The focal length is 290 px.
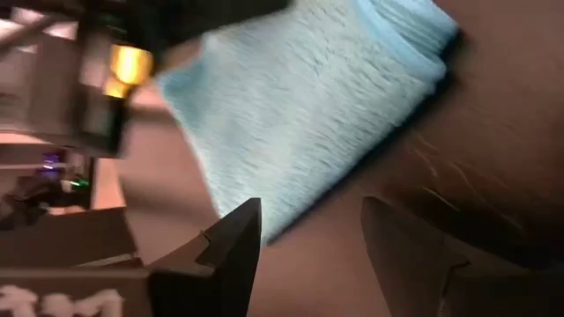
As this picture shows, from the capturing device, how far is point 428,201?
0.11 m

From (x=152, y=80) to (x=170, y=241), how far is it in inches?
7.28

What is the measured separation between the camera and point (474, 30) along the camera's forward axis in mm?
92

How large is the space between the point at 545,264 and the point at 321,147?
89 millimetres

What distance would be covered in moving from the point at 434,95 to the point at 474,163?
2.8 cm

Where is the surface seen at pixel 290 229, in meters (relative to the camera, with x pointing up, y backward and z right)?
(-0.040, -0.163, 0.004)

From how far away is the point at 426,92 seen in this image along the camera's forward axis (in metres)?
0.10

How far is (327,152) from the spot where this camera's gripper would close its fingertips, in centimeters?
3.6

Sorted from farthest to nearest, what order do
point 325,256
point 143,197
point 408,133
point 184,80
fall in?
1. point 143,197
2. point 184,80
3. point 325,256
4. point 408,133

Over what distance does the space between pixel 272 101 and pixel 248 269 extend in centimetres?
10.2

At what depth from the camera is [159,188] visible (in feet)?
1.05

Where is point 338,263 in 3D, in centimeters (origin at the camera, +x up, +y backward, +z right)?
(-5.0, -13.6, 2.6)

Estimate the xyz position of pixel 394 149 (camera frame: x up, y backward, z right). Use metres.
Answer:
(0.004, -0.116, 0.045)

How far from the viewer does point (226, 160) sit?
0.638ft

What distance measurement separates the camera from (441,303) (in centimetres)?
6.0

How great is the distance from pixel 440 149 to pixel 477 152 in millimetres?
12

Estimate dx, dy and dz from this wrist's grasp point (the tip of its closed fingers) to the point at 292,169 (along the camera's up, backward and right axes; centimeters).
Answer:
(1.3, -4.4, -0.6)

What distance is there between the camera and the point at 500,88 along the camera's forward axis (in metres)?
0.09

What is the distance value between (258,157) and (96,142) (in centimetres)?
8.3

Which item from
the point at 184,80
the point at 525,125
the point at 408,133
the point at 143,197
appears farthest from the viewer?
the point at 143,197

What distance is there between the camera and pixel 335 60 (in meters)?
0.13

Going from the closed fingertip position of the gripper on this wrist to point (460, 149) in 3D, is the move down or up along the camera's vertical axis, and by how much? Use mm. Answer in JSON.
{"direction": "up", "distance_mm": 22}

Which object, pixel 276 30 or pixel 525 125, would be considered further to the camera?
pixel 276 30

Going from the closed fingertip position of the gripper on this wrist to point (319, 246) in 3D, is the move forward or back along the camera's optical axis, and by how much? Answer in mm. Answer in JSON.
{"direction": "forward", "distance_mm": 36}

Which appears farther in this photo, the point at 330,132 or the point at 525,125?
the point at 330,132

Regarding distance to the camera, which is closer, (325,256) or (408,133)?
(408,133)

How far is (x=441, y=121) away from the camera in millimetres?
101
